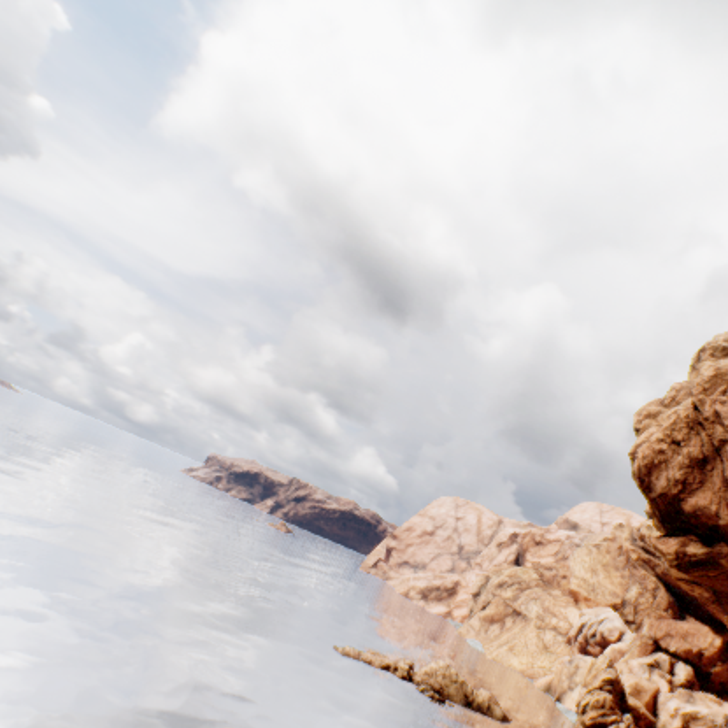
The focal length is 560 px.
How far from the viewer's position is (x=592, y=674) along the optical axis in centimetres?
5795

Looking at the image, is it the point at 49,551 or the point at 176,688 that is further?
the point at 49,551

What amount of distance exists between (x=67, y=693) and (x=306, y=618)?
35798 millimetres

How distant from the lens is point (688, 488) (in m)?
36.1

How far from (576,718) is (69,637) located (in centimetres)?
5567

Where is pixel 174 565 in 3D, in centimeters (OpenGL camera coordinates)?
(-1895, -2112, -5887)

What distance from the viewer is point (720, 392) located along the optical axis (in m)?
36.7

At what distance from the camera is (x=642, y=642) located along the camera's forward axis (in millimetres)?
62726

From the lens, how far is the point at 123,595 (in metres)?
42.4

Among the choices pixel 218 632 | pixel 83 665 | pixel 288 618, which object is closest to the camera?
pixel 83 665

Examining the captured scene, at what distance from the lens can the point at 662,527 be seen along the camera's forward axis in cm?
4051

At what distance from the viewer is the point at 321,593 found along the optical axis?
77.3 m

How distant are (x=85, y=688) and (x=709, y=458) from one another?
38808 millimetres

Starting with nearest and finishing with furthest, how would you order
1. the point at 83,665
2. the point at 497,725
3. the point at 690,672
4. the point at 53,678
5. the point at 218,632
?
the point at 53,678 → the point at 83,665 → the point at 218,632 → the point at 497,725 → the point at 690,672

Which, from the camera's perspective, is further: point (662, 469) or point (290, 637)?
point (290, 637)

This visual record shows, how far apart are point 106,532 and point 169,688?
3677 centimetres

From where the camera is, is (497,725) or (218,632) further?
(497,725)

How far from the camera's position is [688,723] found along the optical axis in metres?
52.3

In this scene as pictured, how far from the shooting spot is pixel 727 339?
49073 mm

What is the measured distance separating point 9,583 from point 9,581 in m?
0.36

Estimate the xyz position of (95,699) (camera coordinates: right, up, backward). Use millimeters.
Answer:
(-11845, -15211, -25590)

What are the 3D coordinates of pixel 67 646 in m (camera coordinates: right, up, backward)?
(-15.12, -14.89, -30.11)

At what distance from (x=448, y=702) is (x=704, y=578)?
24.9 m
